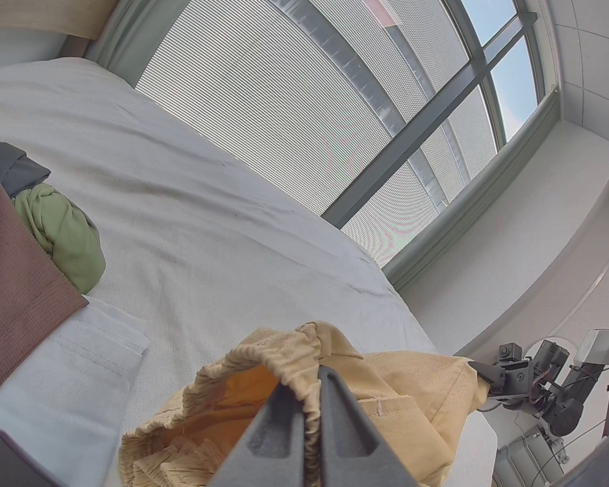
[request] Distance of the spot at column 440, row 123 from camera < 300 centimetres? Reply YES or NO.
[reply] YES.
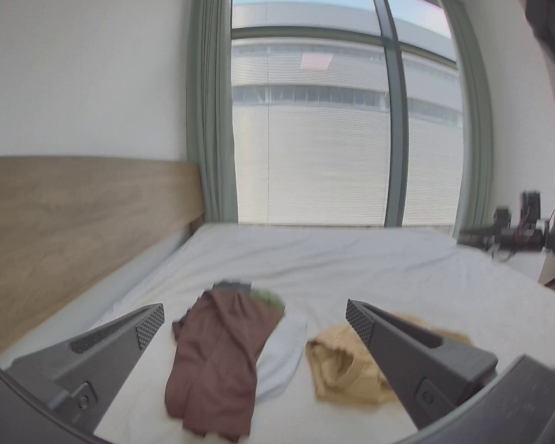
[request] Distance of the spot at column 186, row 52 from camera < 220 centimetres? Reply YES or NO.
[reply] YES.
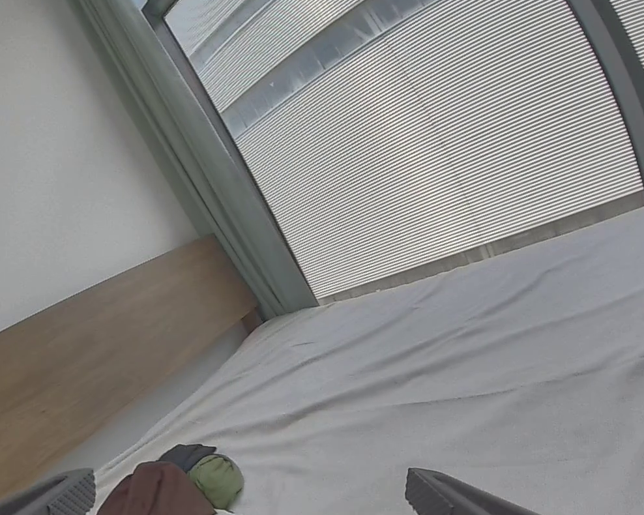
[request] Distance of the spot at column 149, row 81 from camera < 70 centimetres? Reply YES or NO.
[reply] NO.
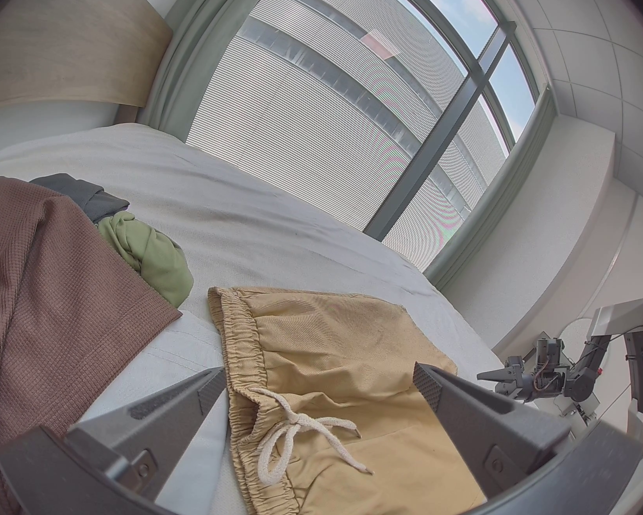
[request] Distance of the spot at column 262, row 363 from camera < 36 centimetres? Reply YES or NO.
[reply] YES.
